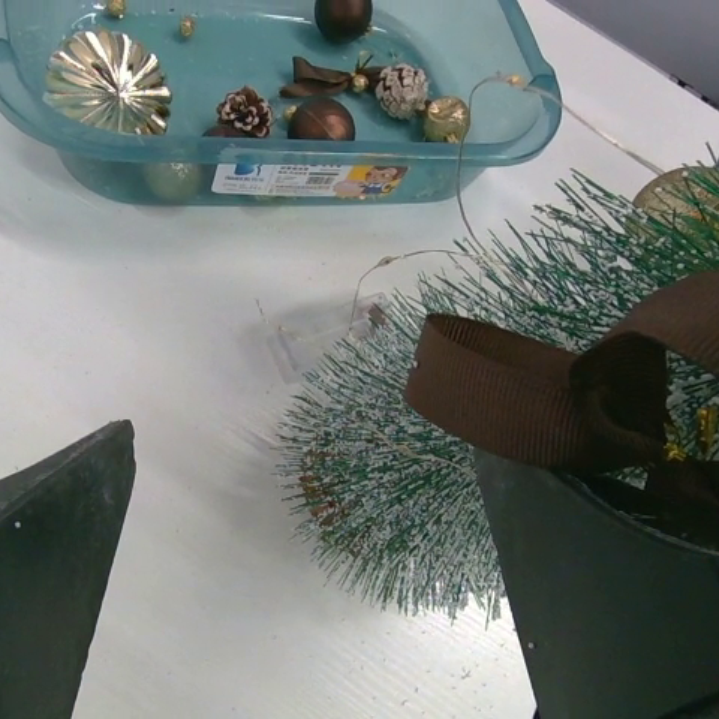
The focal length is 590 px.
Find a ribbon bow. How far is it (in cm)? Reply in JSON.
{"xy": [534, 403], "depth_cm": 10.9}
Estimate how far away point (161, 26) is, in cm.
45.8
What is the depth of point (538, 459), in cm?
10.9
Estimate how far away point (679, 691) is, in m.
0.071
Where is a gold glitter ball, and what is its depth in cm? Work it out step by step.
Position in the image: (447, 113)
Edge pixels: (424, 119), (469, 119)
Size in pixels = 469 - 424 = 45 px
True size ~ 3.5 cm
Depth = focal length * true size / size in pixels = 590 * 3.5 / 45 = 45.9 cm
